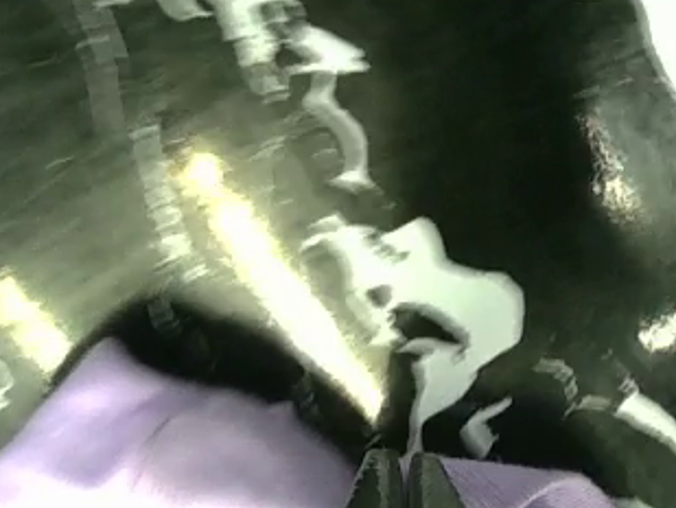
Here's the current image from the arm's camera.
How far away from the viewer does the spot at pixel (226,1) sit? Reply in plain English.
Measured from the camera, the spot at pixel (226,1) is 13.2 centimeters away.

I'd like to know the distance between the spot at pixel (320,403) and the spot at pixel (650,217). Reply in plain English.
Taking depth into account, the spot at pixel (320,403) and the spot at pixel (650,217) are 6.8 centimeters apart.

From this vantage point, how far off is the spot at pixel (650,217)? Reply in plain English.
From the look of it, the spot at pixel (650,217) is 13.7 centimeters from the camera.

